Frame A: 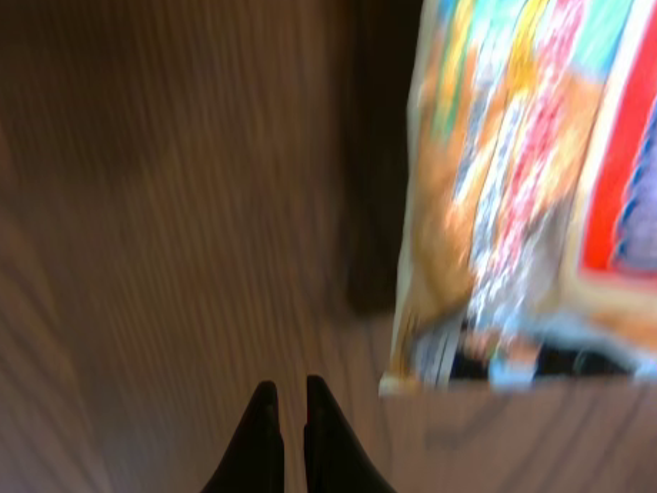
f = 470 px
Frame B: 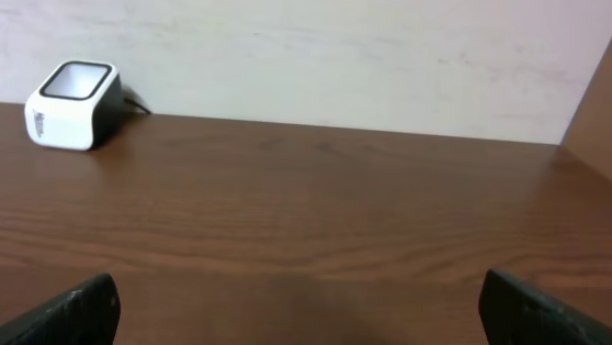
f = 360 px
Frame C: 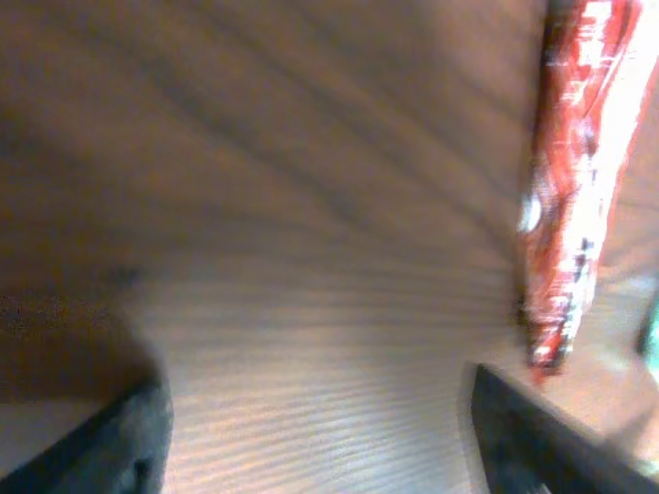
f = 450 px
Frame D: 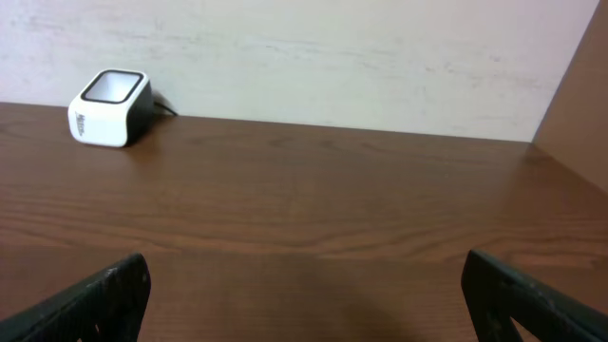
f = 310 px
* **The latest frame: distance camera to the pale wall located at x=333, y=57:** 53.5 cm
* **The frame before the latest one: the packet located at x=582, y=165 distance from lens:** 17.8 cm
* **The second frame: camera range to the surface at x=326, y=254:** 33.9 cm
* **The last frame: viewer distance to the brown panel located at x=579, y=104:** 52.3 cm
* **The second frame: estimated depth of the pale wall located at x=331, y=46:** 53.9 cm
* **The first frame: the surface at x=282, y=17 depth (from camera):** 15.3 cm
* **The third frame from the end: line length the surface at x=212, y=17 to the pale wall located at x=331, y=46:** 18.0 cm
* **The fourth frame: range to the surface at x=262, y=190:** 40.2 cm
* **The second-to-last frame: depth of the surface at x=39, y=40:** 6.4 cm
